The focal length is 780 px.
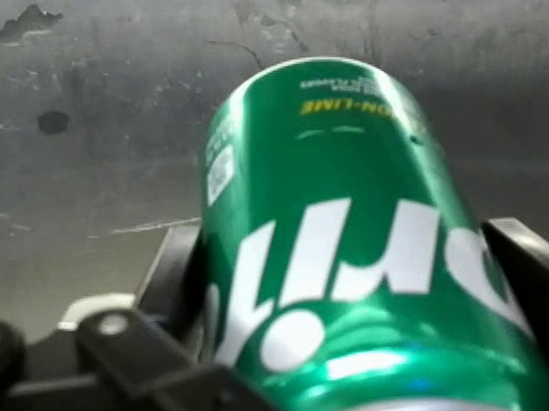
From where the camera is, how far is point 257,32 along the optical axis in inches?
11.55

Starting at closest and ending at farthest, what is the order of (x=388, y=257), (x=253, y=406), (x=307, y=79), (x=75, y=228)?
(x=253, y=406)
(x=388, y=257)
(x=307, y=79)
(x=75, y=228)

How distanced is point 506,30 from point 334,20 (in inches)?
2.43

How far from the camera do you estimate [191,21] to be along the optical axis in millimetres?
292

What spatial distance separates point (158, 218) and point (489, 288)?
0.207 meters

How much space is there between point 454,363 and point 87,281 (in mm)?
244

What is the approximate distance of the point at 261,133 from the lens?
0.163 m

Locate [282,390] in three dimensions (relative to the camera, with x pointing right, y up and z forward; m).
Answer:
(0.001, -0.028, 0.120)

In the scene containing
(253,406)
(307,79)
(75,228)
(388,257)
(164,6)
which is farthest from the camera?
(75,228)

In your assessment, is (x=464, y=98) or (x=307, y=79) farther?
(x=464, y=98)

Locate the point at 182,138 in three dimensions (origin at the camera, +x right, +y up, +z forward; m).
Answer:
(-0.037, 0.027, 0.310)

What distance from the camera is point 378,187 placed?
0.145m

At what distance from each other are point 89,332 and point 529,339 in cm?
7.1

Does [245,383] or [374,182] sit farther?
[374,182]

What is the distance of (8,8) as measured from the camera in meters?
0.289

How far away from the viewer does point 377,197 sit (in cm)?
14.3

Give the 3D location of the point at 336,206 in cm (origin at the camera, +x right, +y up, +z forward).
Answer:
(1.1, 0.0, 14.1)

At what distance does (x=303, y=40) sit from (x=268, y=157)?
0.485 feet

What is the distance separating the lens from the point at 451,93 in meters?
0.302

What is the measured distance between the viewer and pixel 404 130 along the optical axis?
16.4 centimetres

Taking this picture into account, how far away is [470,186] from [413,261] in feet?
0.632

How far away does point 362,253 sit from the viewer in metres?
0.133

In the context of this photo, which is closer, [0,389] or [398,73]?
[0,389]
